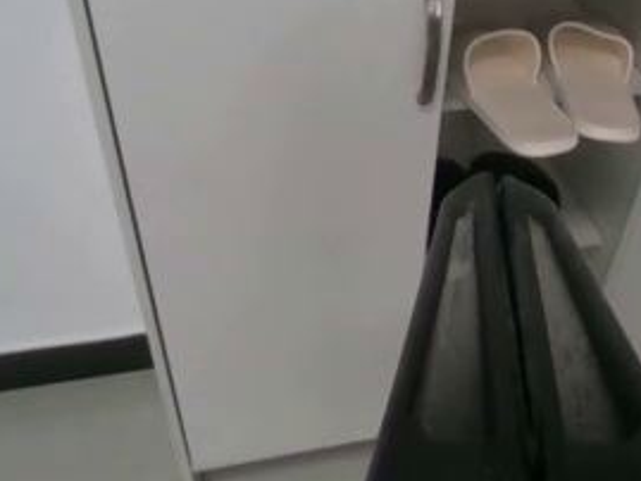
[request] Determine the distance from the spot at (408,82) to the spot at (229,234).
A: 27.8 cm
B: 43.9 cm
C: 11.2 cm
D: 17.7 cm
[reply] D
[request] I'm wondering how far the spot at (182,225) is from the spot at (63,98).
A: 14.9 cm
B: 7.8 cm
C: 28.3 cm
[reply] C
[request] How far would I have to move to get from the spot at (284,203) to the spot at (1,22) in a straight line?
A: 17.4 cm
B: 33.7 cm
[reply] B
